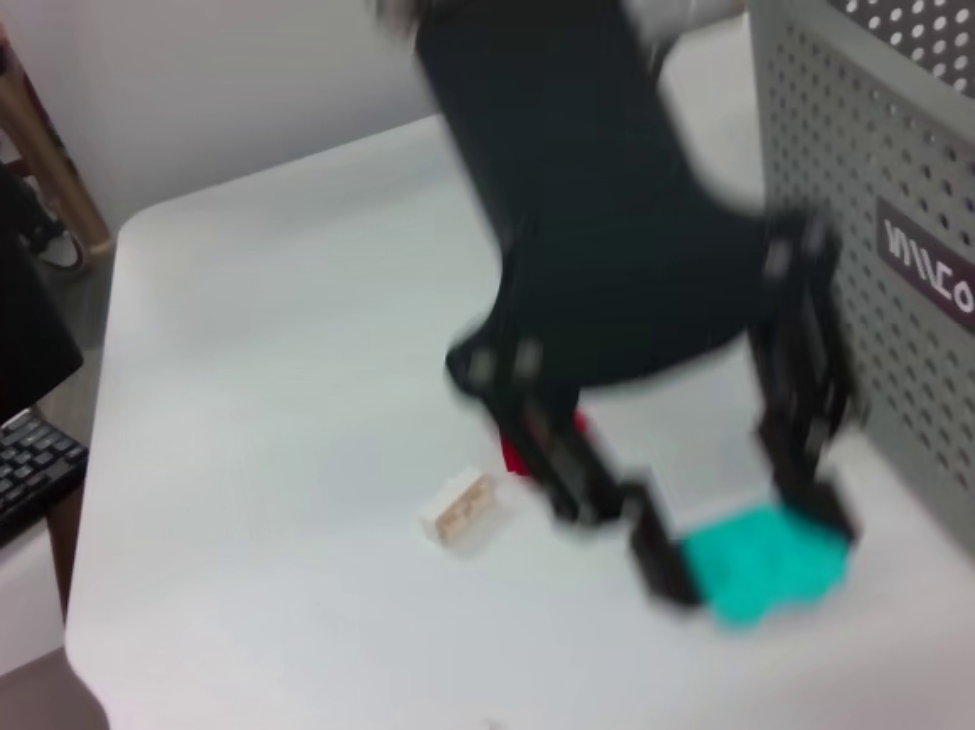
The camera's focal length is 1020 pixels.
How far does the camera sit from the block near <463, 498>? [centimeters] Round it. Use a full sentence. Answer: In this image, the depth of the block near <463, 498> is roughly 40 cm.
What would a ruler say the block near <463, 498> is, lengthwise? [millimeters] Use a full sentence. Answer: The longest side of the block near <463, 498> is approximately 32 mm.
